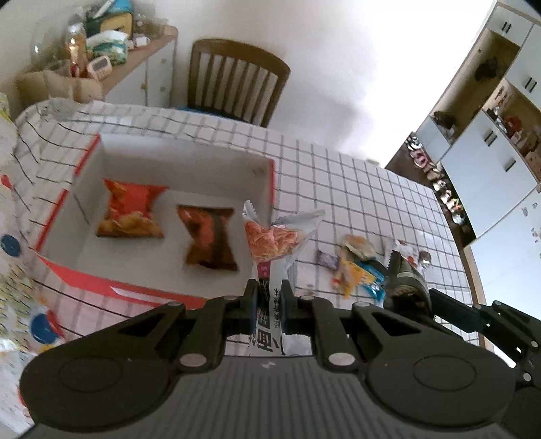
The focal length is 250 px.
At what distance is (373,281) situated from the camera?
1.230 feet

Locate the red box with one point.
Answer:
[262, 179]

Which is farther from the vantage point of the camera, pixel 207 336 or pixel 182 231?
pixel 182 231

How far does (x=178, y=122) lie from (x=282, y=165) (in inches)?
9.63

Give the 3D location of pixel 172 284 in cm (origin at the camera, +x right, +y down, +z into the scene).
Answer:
(-12.6, 7.8, 31.3)

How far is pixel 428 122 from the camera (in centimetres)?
228.6

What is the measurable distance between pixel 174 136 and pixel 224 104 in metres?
0.710

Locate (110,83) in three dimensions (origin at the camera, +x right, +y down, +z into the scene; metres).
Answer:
(-0.411, -0.371, 0.491)

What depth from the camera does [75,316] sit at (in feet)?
0.803

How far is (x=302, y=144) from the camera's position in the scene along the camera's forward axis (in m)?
0.561

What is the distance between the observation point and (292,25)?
773 mm

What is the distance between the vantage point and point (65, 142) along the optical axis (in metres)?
0.379

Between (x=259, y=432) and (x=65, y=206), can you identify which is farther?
(x=65, y=206)

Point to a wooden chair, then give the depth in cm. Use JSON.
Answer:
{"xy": [237, 81], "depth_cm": 96.9}

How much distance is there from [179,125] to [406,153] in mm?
2503

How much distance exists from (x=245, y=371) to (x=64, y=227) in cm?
31.0

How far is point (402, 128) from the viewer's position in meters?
1.136

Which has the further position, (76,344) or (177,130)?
(177,130)

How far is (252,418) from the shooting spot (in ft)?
0.125

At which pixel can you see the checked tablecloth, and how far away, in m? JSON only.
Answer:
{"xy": [365, 189], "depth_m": 0.539}
